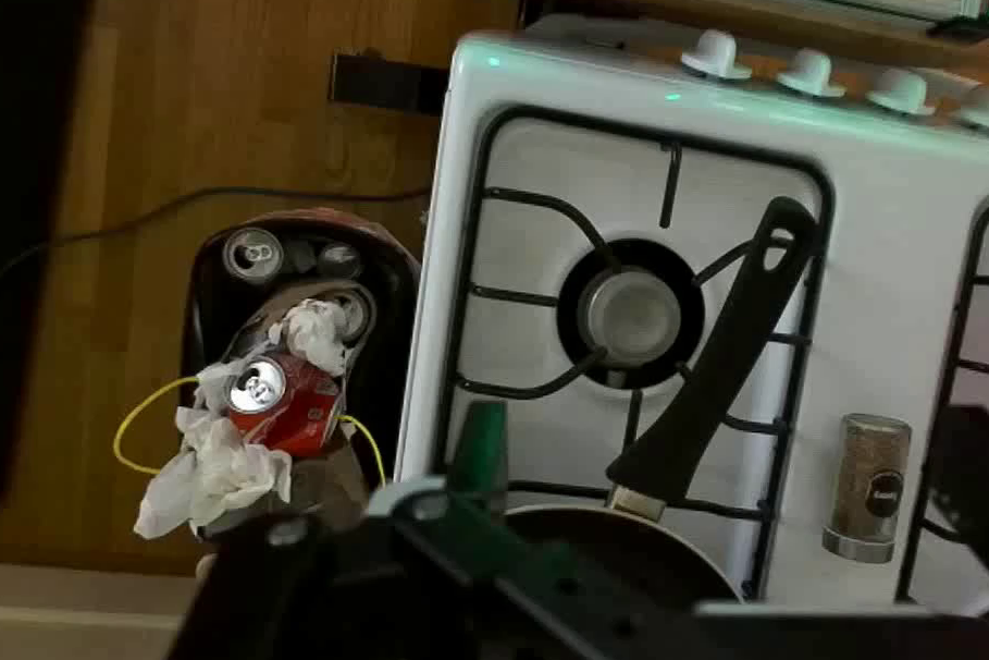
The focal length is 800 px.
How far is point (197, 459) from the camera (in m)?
0.742
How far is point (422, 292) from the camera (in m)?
0.510
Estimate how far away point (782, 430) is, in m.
0.540
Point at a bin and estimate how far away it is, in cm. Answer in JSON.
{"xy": [300, 239], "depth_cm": 89.1}
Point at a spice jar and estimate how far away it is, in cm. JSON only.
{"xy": [868, 487], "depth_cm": 52.7}
